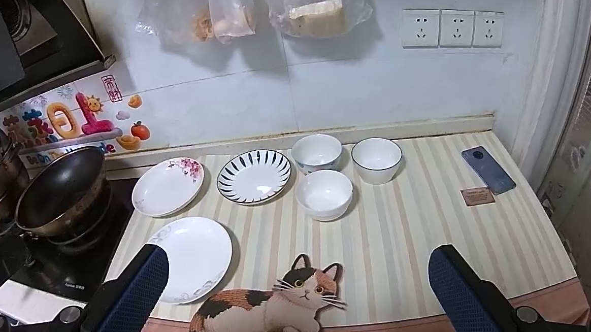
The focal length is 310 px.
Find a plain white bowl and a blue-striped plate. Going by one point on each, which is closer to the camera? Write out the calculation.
Plain white bowl: at (324, 193), depth ~ 68.1 cm
Blue-striped plate: at (256, 175), depth ~ 77.7 cm
Compare the depths: 68.1 < 77.7
Closer: plain white bowl
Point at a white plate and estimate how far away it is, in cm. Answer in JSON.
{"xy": [197, 246], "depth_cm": 61.6}
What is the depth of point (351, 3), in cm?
52.4
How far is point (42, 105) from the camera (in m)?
0.74
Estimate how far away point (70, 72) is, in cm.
57.5
